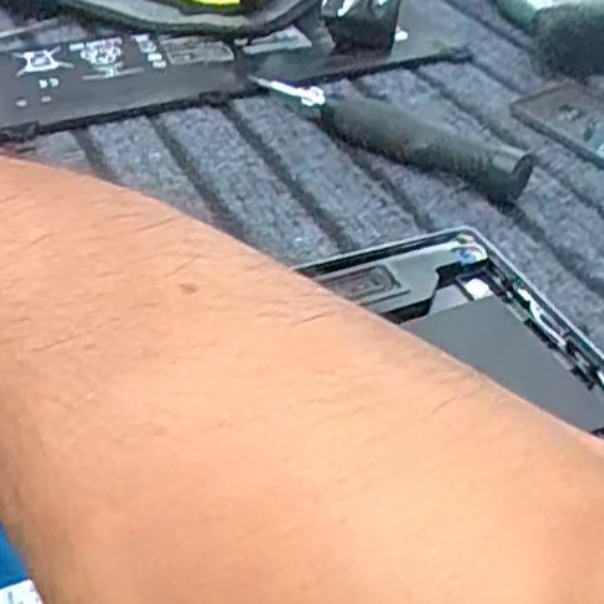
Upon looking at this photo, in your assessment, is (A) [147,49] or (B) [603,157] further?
(A) [147,49]

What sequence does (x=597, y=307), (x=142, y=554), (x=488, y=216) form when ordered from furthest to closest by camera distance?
(x=488, y=216)
(x=597, y=307)
(x=142, y=554)

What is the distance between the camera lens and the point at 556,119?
39.6 cm

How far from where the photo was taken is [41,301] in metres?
0.099

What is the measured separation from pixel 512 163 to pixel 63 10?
0.281 m

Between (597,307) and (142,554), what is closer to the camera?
(142,554)

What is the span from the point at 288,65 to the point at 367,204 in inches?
5.51

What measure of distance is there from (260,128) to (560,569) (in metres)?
0.325

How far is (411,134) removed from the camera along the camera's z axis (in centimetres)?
35.3

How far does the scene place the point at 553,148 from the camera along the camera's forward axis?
1.244ft

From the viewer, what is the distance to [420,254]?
300 millimetres

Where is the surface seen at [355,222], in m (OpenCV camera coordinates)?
(0.021, -0.032, 0.333)

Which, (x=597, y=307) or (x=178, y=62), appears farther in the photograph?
(x=178, y=62)

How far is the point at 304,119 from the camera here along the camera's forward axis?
385 millimetres

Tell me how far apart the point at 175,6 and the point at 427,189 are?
223 mm

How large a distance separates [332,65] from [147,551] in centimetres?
39.0

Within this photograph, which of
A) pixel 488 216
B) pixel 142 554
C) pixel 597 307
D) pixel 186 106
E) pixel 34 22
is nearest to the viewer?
pixel 142 554

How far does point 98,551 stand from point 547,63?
407 millimetres

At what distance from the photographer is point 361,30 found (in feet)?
1.418

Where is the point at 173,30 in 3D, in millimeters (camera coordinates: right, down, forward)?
(-71, -151, 456)

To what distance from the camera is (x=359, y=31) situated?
0.434 meters

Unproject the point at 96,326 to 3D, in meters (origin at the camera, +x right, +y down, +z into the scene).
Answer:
(-0.025, 0.003, 0.098)

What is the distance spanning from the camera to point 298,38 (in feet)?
1.497
